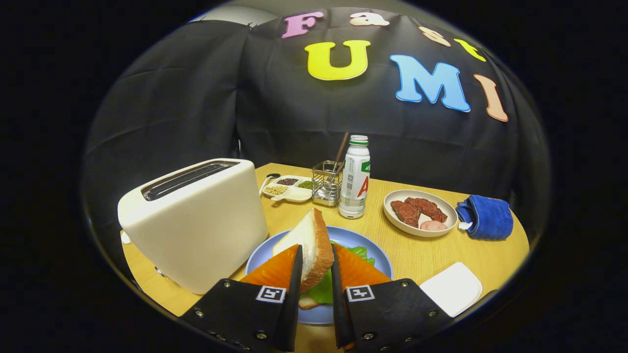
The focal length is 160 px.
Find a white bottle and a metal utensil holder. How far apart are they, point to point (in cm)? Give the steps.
White bottle: pixel (354, 177), depth: about 31.7 cm
Metal utensil holder: pixel (327, 183), depth: about 40.8 cm
Offset across the image: about 5.1 cm
Depth offset = 40.8 - 31.7 = 9.1 cm
Straight-line distance = sqrt(offset across the image^2 + depth offset^2) = sqrt(5.1^2 + 9.1^2) = 10.4 cm
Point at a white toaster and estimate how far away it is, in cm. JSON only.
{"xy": [196, 221], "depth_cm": 13.2}
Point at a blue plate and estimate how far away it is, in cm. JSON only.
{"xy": [360, 238], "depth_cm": 25.1}
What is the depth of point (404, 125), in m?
0.527
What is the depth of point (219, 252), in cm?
16.1
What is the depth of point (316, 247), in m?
0.115
